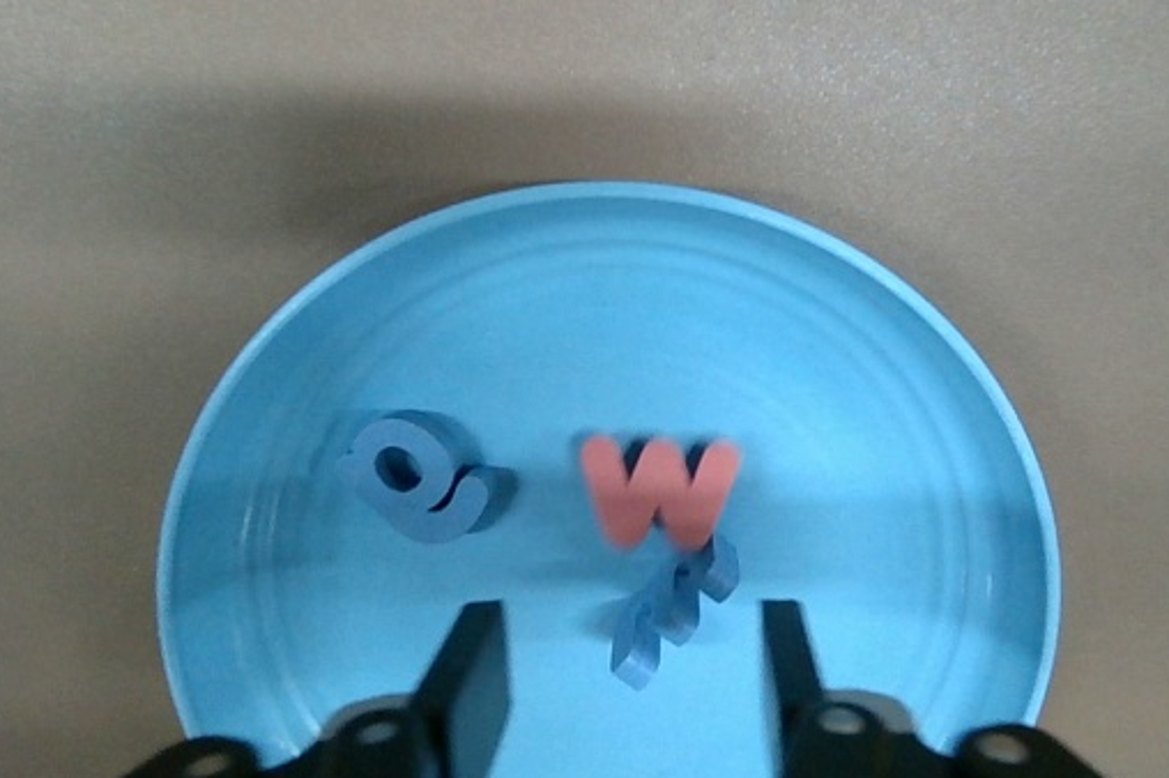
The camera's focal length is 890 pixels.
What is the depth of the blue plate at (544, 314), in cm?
18.8
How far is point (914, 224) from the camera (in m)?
0.202
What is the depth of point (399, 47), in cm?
19.0
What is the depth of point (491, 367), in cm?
20.2
